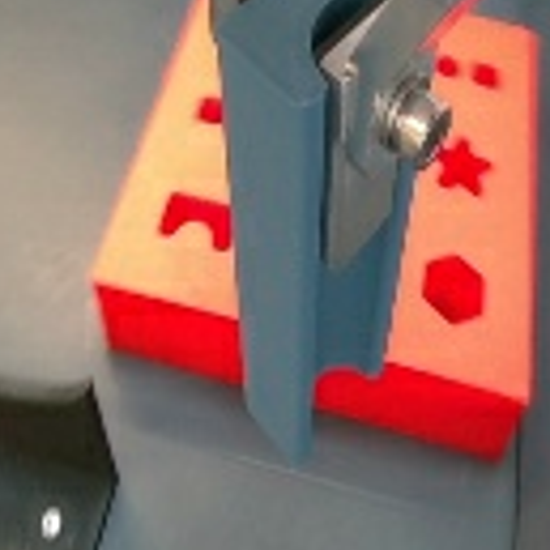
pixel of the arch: 279,219
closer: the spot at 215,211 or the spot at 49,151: The spot at 215,211.
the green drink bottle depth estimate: No green drink bottle in view.
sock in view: No.
